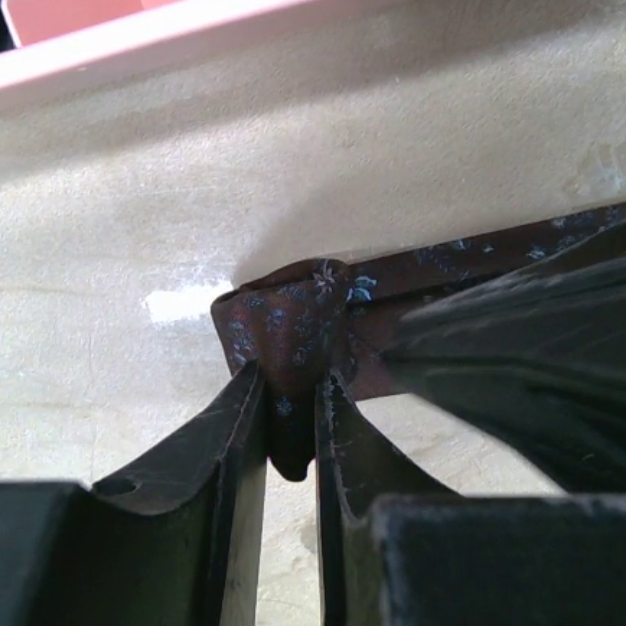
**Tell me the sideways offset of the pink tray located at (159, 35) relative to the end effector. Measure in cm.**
left 1.7

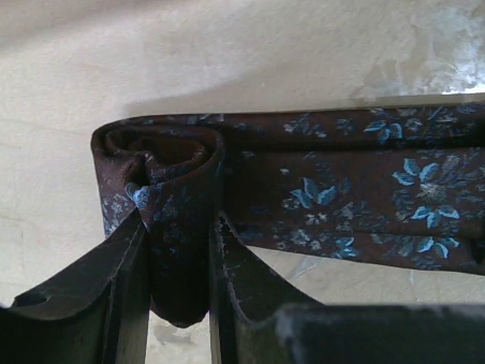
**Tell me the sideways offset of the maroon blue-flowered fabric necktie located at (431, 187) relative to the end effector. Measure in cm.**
right 8.1

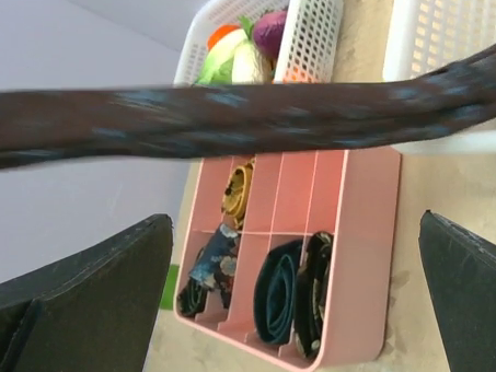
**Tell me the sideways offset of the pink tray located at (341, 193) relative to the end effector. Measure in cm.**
right 3.8

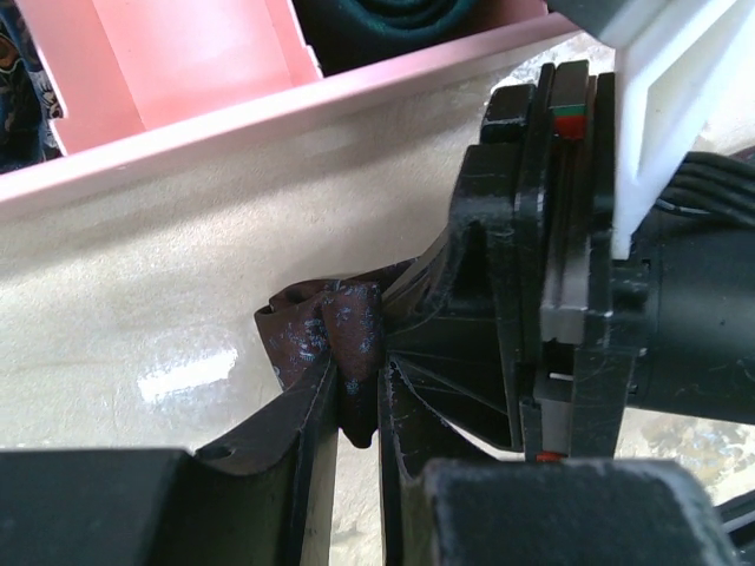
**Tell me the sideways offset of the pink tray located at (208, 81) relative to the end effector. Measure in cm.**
left 5.7

